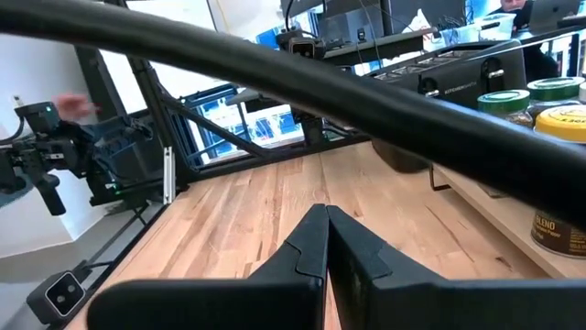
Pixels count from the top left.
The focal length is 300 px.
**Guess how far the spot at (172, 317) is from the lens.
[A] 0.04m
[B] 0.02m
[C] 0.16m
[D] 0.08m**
A

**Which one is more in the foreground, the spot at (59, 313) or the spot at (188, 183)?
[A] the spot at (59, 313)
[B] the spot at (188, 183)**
A

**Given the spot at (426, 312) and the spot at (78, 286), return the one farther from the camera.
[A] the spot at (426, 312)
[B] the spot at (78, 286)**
B

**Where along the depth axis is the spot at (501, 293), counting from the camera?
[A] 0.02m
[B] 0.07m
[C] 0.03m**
C

